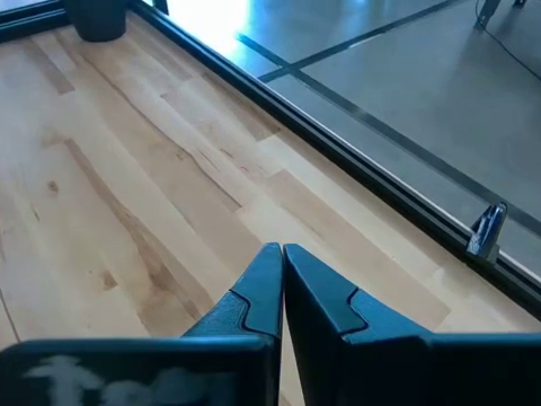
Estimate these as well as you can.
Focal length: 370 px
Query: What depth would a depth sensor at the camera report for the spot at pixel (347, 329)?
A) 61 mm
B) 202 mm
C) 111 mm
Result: A
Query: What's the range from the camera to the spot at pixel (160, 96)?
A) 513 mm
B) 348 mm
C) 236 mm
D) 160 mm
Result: A
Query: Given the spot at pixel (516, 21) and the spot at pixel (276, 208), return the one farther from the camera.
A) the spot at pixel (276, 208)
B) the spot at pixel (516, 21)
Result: B
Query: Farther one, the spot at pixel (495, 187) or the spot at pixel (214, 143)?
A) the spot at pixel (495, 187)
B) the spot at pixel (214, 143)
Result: A
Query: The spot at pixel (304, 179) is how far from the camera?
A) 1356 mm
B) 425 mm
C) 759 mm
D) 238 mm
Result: B
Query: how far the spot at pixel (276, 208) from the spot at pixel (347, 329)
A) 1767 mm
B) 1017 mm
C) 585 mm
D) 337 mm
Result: D
